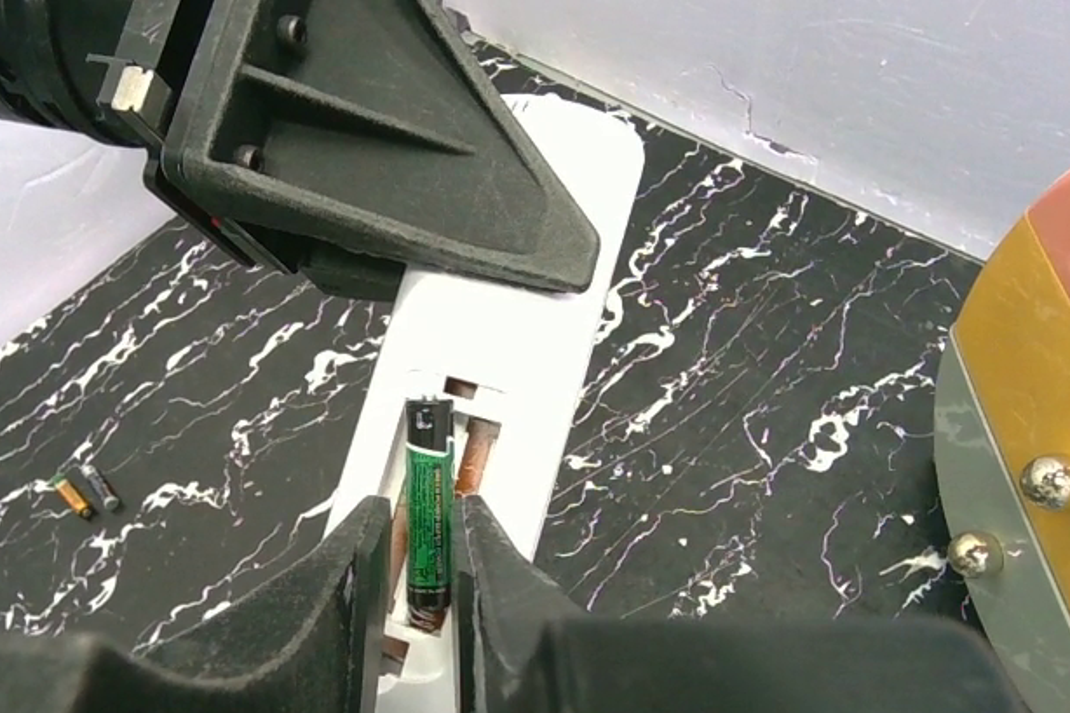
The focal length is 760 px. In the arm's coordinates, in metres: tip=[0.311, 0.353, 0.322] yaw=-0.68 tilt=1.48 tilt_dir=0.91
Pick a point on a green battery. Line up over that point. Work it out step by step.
Green battery: pixel (426, 414)
Where the gripper would land: (416, 512)
Error right in the image ≈ 0.003 m
Error up in the image ≈ 0.018 m
Image right, in the arm's axes = (cos(yaw), sin(yaw)) = (cos(-0.68), sin(-0.68)) = (0.778, -0.629)
Image up, in the arm's axes = (-sin(yaw), cos(yaw)) = (0.629, 0.778)
Move = error right × image right + error up × image up = 0.003 × (0.778, -0.629) + 0.018 × (0.629, 0.778) = (0.014, 0.012) m
New position = tip + move = (0.311, 0.353) + (0.014, 0.012) = (0.325, 0.365) m
Length of the move = √(0.014² + 0.012²) = 0.018 m
Lined up to begin with (within 0.02 m)? 0.018 < 0.02, so yes
